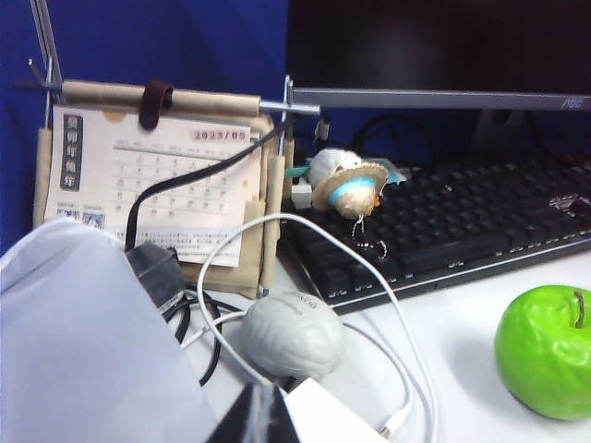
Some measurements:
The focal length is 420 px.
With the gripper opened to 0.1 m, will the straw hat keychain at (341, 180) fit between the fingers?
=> Yep.
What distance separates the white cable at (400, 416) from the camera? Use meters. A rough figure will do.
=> 0.26
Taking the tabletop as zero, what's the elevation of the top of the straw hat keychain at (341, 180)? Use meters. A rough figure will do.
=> 0.10
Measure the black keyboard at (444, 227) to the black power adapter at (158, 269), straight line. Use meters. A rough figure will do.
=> 0.26
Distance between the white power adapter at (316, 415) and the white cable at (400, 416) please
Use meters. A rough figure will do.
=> 0.06
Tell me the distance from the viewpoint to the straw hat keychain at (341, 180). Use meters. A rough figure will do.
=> 0.37
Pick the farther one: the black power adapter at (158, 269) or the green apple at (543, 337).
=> black power adapter
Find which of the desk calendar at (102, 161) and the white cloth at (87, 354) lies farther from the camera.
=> desk calendar
